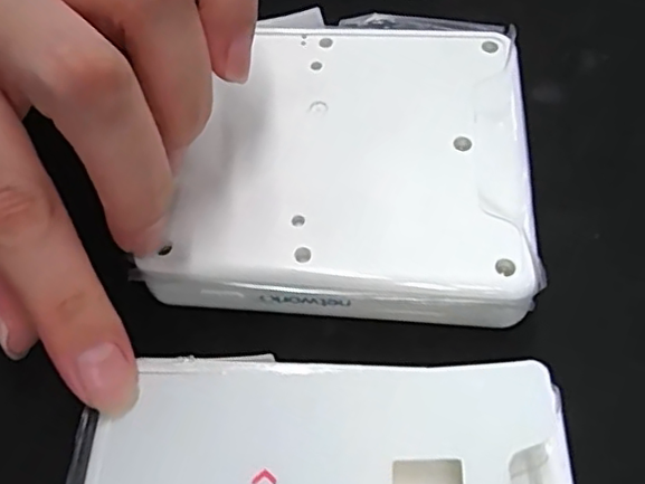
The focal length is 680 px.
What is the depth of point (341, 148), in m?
0.176
